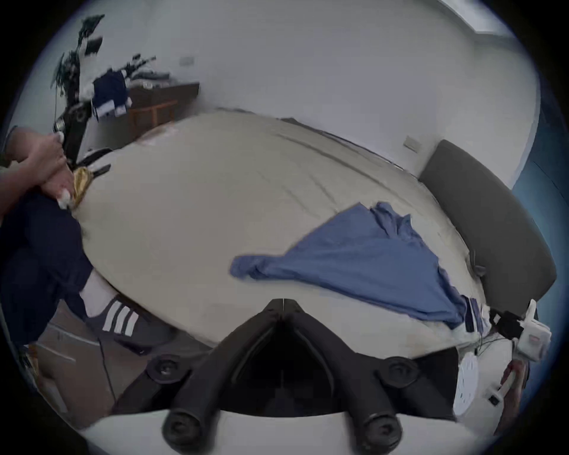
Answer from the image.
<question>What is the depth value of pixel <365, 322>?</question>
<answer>I'd say 28 centimetres.</answer>
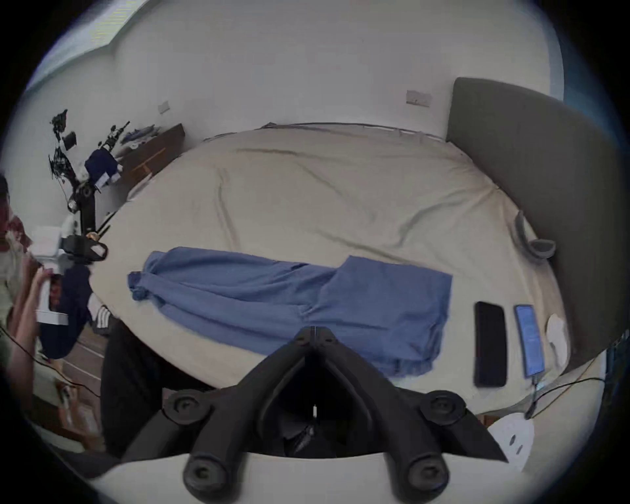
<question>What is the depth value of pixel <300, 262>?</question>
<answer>I'd say 33 centimetres.</answer>
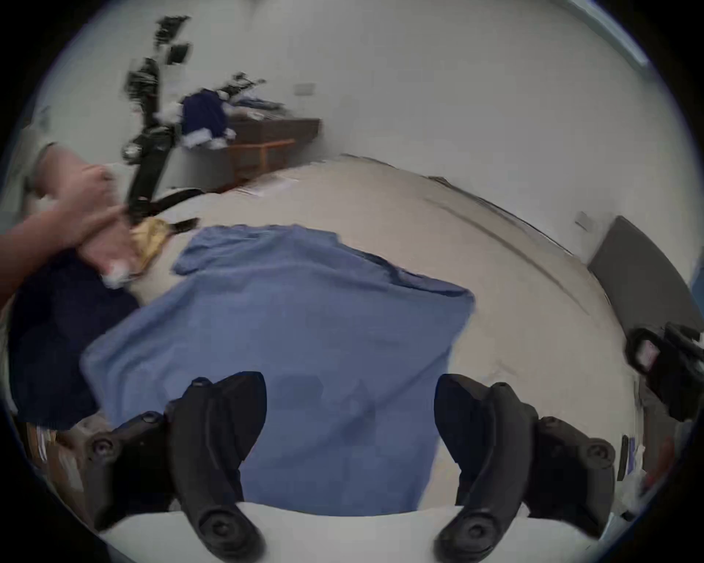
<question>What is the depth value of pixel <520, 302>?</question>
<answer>I'd say 42 centimetres.</answer>
